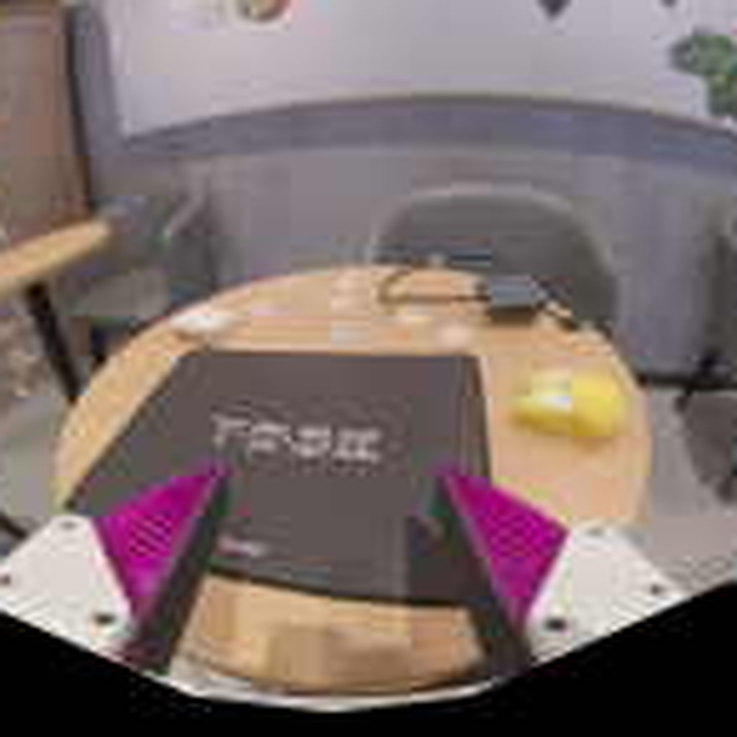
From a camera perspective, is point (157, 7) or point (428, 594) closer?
point (428, 594)

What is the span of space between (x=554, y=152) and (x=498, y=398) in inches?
46.20

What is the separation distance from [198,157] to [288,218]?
45.8cm

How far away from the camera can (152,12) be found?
111.0 cm

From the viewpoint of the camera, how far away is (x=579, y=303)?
1.01 m

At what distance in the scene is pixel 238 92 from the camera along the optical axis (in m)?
1.28

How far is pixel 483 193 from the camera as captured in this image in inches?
44.26

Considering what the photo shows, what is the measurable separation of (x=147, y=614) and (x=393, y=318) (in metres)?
0.43

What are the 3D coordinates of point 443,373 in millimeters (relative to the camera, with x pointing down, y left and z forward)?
(5, -67, 389)

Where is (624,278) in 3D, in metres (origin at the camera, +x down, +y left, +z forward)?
(-0.289, -0.920, 1.349)

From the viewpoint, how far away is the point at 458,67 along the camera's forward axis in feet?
3.53

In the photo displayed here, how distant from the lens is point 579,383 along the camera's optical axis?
31.6 centimetres

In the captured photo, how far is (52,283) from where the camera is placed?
5.137 ft

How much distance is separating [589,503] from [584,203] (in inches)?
50.95

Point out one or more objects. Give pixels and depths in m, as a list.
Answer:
- yellow mouse (564, 398): 0.315 m
- round wooden table (523, 483): 0.280 m

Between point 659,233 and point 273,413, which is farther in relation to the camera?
point 659,233

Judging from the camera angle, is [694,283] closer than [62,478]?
No

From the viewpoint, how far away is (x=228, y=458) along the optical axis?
30.9cm
